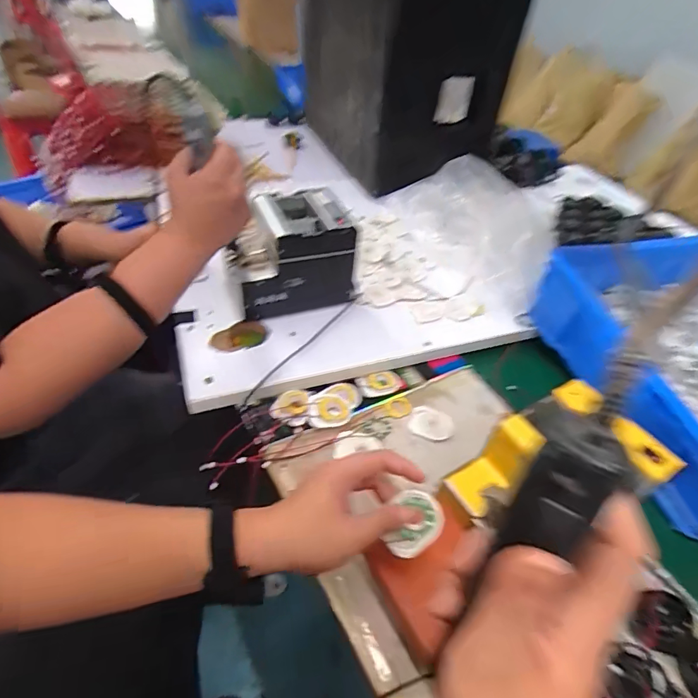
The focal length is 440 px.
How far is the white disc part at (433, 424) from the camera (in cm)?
60.7
